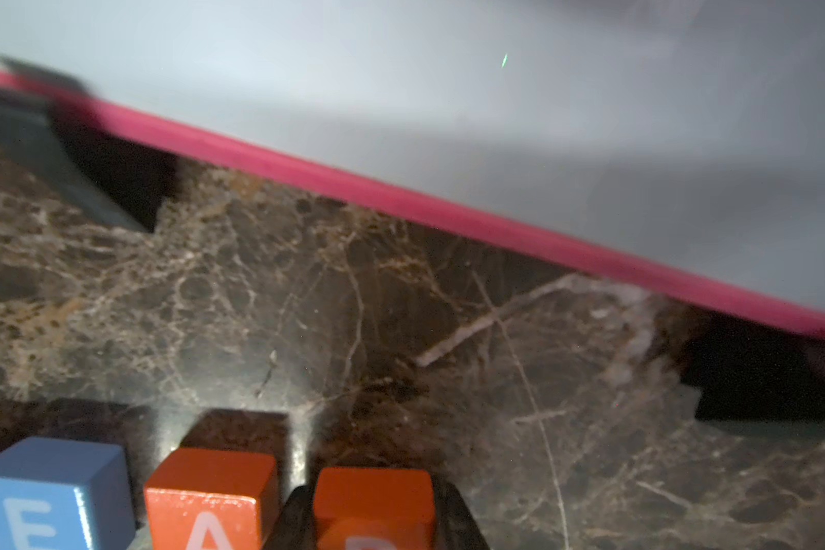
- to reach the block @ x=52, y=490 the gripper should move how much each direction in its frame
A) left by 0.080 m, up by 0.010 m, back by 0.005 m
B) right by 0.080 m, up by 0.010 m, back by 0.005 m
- A) left by 0.080 m, up by 0.010 m, back by 0.005 m
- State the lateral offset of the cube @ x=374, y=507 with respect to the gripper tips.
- right by 0.001 m
